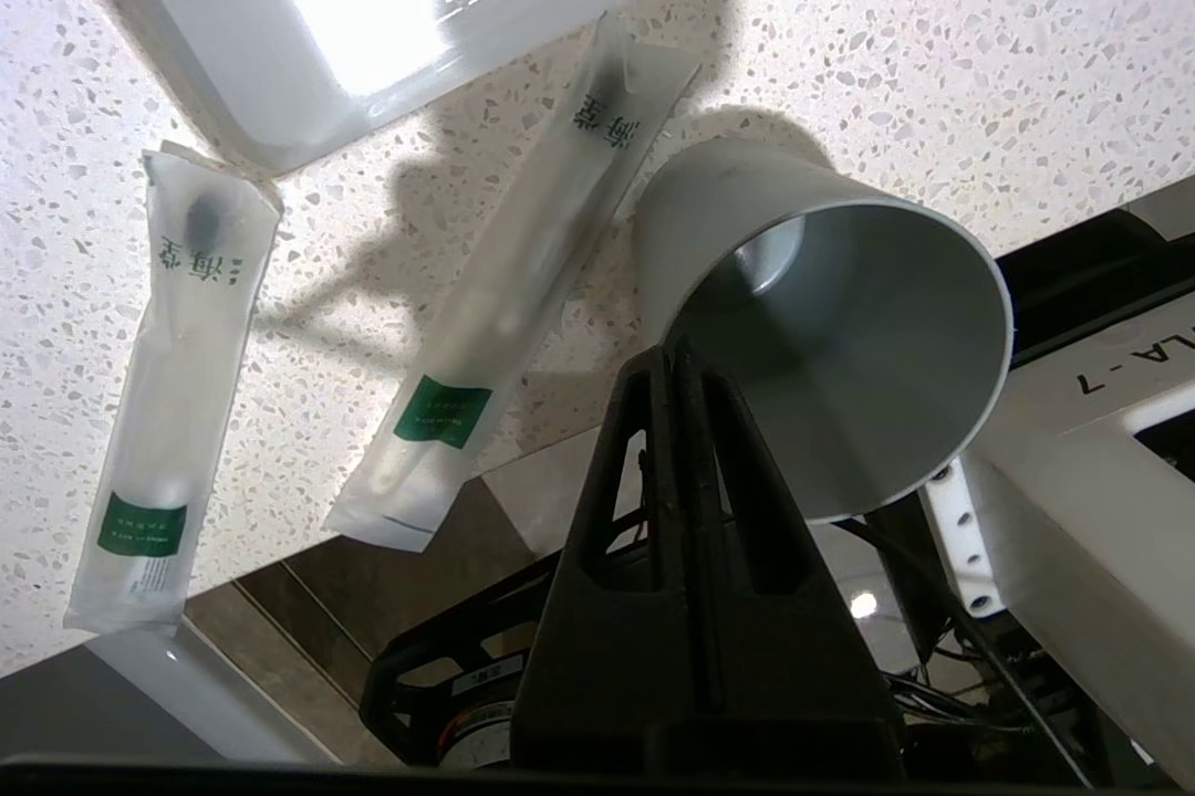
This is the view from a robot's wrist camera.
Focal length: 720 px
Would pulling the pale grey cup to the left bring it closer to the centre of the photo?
yes
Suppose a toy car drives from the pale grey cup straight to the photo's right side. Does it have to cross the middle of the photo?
no
